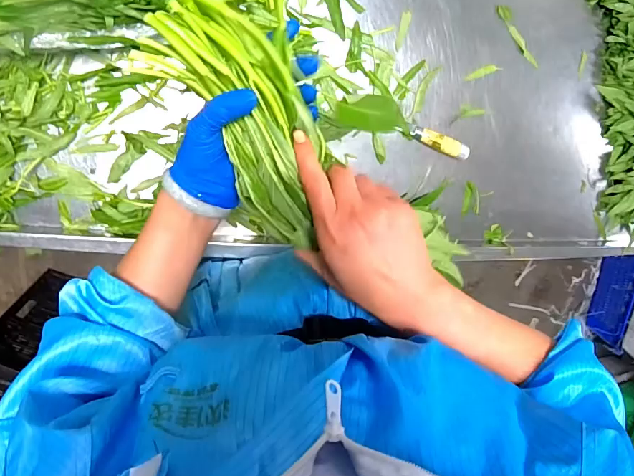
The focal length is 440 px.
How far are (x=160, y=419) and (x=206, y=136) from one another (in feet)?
0.69

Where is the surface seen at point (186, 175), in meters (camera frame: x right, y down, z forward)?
(-0.109, -0.052, 0.355)

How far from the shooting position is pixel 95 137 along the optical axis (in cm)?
52.5

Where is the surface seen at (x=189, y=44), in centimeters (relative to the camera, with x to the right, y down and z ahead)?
(-9.1, -14.3, 29.3)

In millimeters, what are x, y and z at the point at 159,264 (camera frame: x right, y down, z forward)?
(-136, 24, 366)

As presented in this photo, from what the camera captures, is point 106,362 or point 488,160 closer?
point 106,362

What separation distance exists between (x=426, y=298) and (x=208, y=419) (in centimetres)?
18.4

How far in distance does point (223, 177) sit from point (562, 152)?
0.65 metres

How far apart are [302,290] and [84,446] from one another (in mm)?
243

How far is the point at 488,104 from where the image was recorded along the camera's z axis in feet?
2.14

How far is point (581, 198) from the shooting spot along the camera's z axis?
0.75 meters

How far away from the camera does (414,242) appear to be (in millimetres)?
338

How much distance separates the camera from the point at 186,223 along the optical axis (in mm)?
371

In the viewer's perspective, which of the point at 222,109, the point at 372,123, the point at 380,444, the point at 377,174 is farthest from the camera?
the point at 377,174

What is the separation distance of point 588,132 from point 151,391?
0.83 m

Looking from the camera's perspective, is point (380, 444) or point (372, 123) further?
point (372, 123)

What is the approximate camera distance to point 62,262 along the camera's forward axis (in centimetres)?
124.9

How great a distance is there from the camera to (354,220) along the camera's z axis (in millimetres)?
322

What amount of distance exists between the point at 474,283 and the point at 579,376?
1391mm

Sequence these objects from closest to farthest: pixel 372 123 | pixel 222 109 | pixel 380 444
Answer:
pixel 380 444 < pixel 222 109 < pixel 372 123

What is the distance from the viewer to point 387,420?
0.766 feet

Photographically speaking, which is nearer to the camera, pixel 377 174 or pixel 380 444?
pixel 380 444

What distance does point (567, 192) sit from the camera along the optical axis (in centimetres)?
73.8
